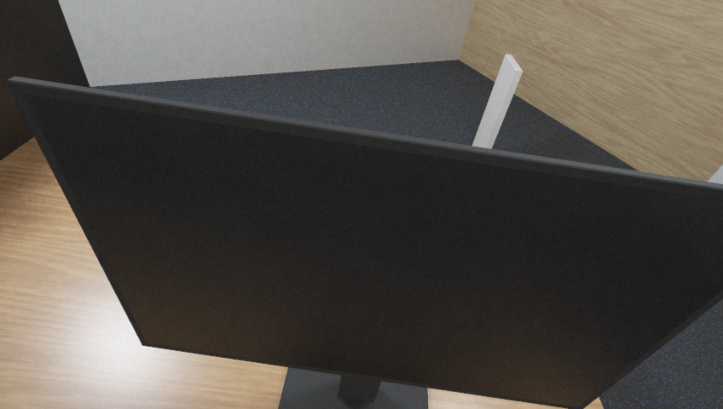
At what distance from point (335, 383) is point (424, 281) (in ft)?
1.03

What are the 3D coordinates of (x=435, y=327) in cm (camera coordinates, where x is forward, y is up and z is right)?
(40.1, -13.1, 7.9)

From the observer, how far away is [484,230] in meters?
0.30

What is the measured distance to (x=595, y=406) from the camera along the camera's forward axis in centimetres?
60.5

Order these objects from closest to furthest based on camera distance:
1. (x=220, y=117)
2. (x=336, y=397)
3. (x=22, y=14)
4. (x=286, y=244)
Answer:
(x=220, y=117)
(x=286, y=244)
(x=336, y=397)
(x=22, y=14)

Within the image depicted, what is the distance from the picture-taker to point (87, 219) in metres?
0.34

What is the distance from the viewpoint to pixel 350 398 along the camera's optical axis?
21.96 inches

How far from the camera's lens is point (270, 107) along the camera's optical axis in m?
2.65

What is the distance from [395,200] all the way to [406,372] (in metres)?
0.28

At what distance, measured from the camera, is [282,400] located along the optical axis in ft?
1.80

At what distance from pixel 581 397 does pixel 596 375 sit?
0.192 ft

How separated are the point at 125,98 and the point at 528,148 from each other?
108.38 inches

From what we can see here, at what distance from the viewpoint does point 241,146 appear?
10.79 inches

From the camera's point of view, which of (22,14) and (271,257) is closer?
(271,257)

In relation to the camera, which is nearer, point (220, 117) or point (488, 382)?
point (220, 117)

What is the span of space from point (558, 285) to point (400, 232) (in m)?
0.15

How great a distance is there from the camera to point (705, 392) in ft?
4.61

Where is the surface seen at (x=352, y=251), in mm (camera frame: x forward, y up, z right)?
(336, -42, -8)

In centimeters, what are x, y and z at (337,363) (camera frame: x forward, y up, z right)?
(47.2, -19.9, -3.0)

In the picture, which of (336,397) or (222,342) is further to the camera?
(336,397)

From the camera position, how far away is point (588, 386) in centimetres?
45.1

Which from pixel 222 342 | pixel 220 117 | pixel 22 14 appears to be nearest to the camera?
pixel 220 117

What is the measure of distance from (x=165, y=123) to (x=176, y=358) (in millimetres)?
459
